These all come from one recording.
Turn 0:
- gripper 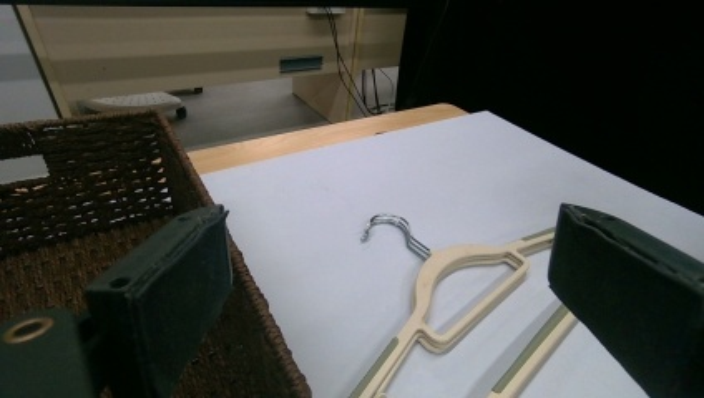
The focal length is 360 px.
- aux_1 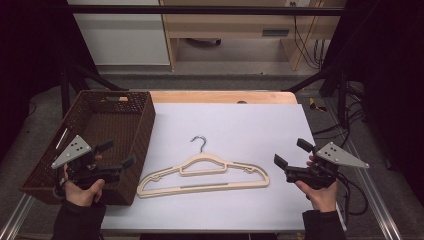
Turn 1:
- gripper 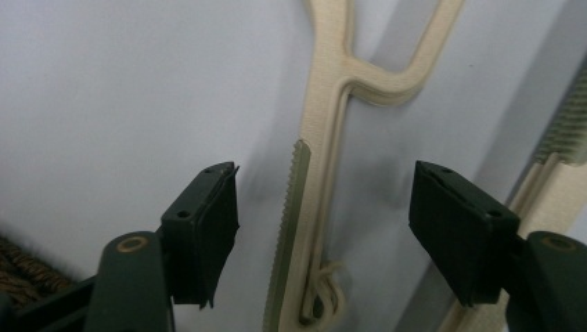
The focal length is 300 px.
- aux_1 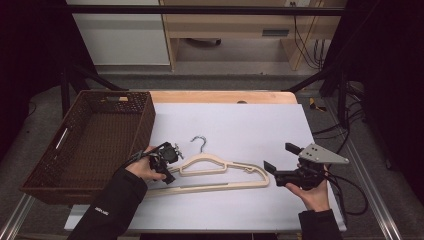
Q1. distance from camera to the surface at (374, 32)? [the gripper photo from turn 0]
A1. 1.65 metres

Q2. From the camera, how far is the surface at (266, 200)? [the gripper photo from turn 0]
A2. 0.43 metres

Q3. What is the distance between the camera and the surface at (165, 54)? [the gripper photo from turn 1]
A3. 0.11 metres

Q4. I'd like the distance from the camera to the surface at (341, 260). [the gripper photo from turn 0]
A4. 0.36 metres

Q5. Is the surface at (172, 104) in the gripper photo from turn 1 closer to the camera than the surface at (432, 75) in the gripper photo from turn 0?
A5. yes

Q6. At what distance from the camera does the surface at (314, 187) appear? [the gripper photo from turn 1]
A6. 0.11 metres

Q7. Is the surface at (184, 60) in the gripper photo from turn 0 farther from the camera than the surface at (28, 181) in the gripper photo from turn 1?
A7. yes

